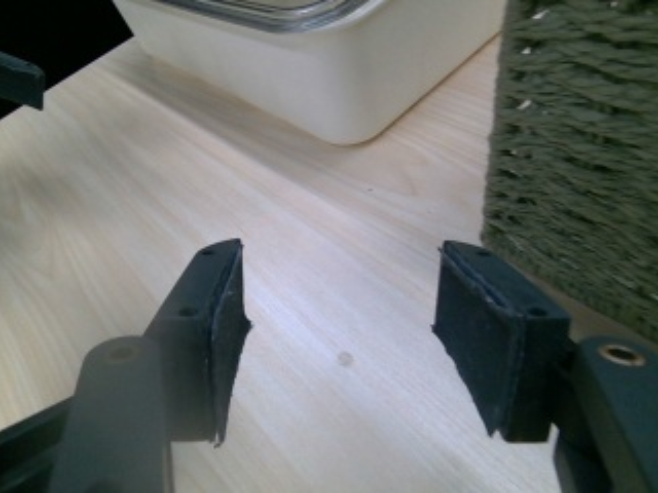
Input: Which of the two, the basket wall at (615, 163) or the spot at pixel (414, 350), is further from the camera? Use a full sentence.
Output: Comparing the spot at pixel (414, 350) and the basket wall at (615, 163), the more distant object is the spot at pixel (414, 350).
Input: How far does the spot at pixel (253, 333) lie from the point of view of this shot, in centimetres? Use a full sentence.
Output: In this image, the depth of the spot at pixel (253, 333) is roughly 19.8 centimetres.
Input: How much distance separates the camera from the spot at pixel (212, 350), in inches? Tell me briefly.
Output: The spot at pixel (212, 350) sits 2.8 inches from the camera.
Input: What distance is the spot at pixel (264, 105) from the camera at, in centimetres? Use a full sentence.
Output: The spot at pixel (264, 105) has a depth from the camera of 28.5 centimetres.
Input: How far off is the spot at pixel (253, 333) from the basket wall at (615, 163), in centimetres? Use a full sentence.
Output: The estimated distance from the spot at pixel (253, 333) to the basket wall at (615, 163) is 14.7 centimetres.
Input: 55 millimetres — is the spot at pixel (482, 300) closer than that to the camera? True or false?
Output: False
